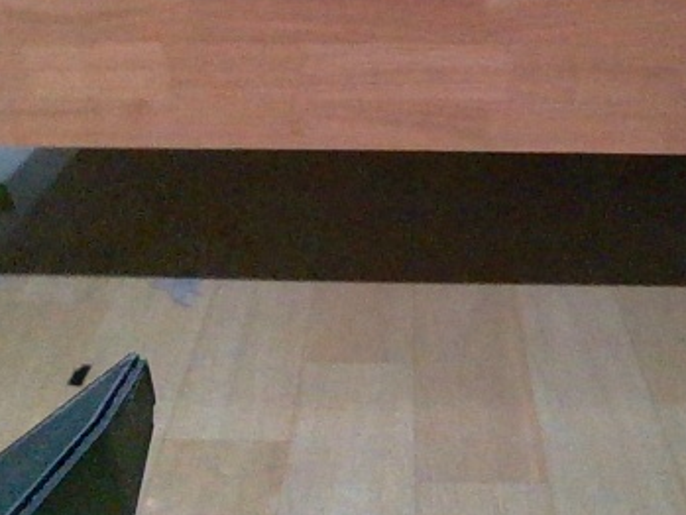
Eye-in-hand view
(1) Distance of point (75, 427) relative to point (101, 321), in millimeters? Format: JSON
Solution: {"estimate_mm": 987}
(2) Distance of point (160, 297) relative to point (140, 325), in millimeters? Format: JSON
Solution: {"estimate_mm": 55}
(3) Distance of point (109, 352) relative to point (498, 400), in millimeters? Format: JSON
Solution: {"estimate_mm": 471}
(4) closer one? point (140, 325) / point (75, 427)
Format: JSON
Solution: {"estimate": "point (75, 427)"}
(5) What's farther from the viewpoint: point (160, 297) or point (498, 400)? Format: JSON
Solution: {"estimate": "point (160, 297)"}
